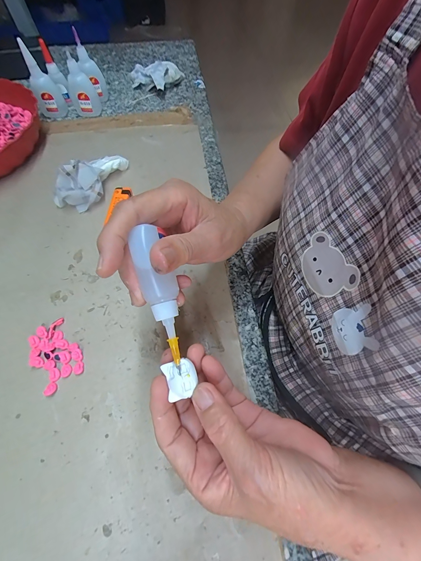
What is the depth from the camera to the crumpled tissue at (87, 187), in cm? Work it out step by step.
Opposite edges: (59, 168), (127, 168)
True span across the view ≈ 9.2 cm
Span in the image = 127 − 59 = 68 px
Focal length ≈ 260 px
Distance = focal length × true span / span in the image = 260 × 9.2 / 68 = 35.2 cm
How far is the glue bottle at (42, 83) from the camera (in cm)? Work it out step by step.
Opposite edges: (18, 37), (57, 119)
True span across the view ≈ 14.7 cm
Span in the image = √((57 − 18)² + (119 − 37)²) = 91 px
Distance = focal length × true span / span in the image = 260 × 14.7 / 91 = 42.0 cm
